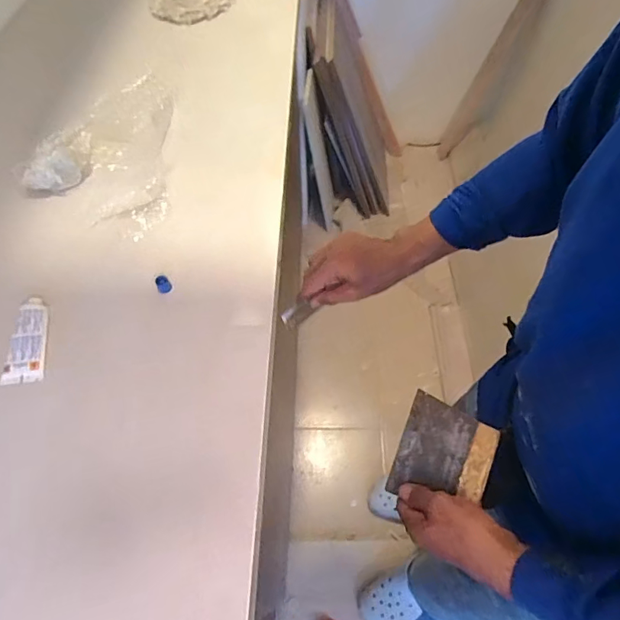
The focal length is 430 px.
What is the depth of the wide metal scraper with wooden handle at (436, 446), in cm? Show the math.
Endpoints: (429, 394), (395, 496)
True size ~ 12.1 cm
Size in pixels = sqrt((429 - 395)**2 + (496 - 394)**2) = 108 px
Distance = focal length * true size / size in pixels = 430 * 12.1 / 108 = 48.2 cm
